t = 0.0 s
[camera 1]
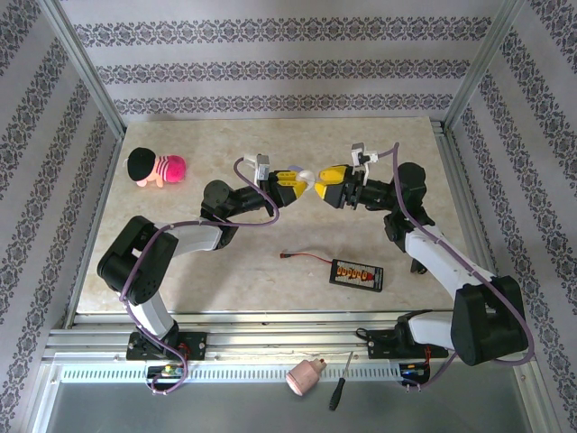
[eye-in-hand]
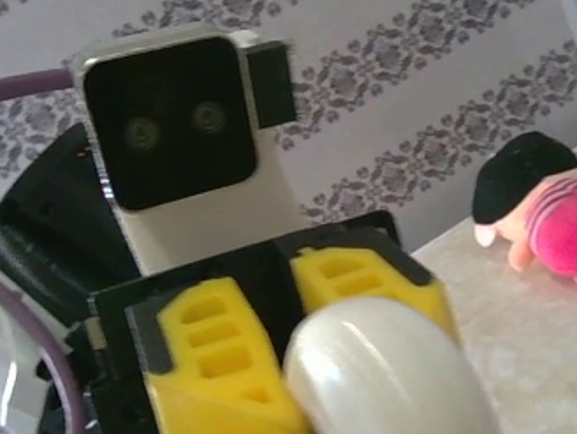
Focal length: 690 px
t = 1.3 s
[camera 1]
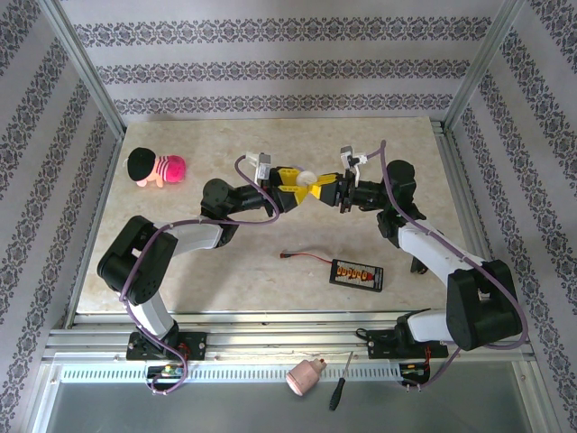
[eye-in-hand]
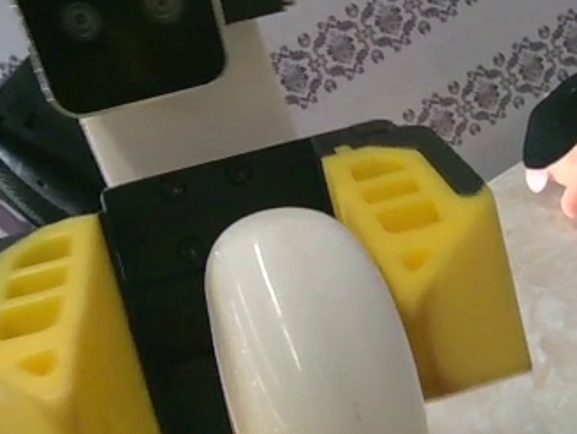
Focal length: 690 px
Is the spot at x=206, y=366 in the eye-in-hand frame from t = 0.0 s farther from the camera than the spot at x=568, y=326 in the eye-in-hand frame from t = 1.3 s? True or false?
False

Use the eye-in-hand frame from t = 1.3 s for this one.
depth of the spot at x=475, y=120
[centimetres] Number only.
79.3

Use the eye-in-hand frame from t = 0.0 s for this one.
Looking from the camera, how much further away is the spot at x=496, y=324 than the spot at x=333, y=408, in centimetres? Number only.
48.7

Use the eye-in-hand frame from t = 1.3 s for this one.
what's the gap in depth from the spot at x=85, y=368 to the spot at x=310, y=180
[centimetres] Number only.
6.7

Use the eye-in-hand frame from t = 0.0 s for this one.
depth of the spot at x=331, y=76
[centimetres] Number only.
78.7

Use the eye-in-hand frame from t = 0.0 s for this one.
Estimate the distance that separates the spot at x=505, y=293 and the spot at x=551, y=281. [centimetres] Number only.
4.4

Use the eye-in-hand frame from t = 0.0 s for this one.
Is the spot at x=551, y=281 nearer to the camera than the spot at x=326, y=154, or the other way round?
spot at x=551, y=281

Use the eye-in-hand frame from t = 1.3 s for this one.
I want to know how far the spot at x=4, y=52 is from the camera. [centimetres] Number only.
71.3

